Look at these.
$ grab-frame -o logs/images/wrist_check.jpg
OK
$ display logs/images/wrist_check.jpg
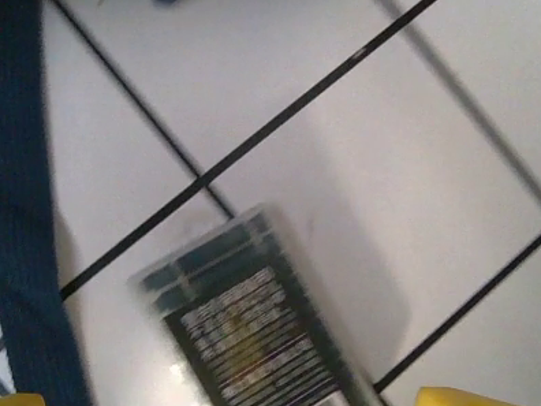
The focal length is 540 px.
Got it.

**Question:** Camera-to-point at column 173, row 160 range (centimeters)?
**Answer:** 19.3 cm

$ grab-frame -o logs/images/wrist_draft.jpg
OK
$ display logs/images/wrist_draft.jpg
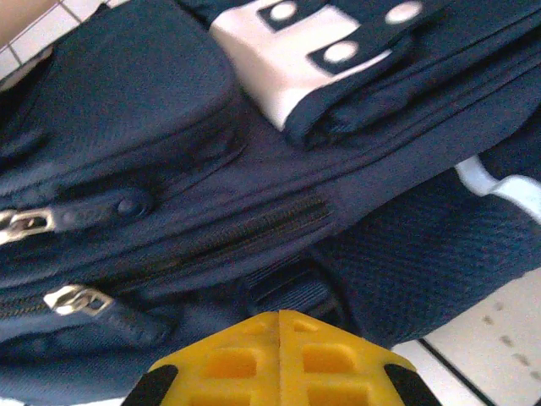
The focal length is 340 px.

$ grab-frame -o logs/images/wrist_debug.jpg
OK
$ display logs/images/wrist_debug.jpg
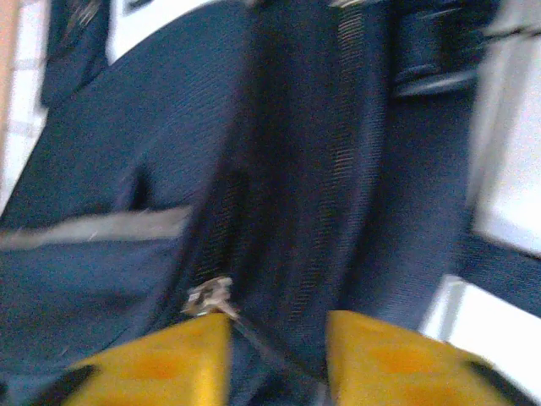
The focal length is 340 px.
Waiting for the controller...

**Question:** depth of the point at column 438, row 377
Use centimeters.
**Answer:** 5.8 cm

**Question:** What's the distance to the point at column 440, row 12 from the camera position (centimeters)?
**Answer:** 16.3 cm

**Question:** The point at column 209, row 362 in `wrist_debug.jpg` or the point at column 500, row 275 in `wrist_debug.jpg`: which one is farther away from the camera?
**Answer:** The point at column 500, row 275 in `wrist_debug.jpg`

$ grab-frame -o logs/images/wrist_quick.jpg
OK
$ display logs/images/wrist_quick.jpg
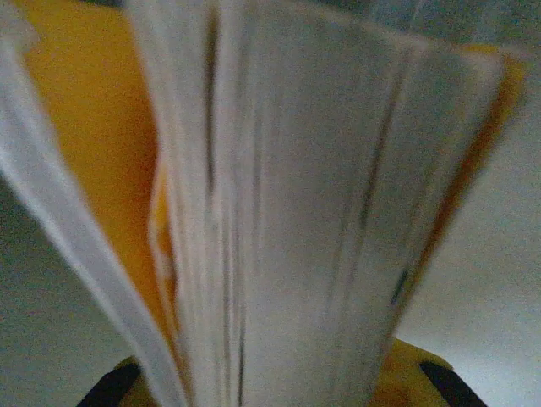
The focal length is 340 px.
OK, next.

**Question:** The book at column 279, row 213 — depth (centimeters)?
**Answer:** 5.1 cm

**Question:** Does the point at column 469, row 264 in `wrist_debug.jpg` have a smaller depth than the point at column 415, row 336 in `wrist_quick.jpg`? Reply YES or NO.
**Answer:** YES

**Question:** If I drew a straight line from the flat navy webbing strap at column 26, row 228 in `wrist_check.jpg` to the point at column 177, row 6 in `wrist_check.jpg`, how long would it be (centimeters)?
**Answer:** 9.7 cm

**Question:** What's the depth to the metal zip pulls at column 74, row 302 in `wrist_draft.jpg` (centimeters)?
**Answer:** 10.0 cm

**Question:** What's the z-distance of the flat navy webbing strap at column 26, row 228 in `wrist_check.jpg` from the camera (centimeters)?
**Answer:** 17.9 cm

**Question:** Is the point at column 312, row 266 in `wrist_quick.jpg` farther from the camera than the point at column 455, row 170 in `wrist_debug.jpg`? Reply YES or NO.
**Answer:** NO

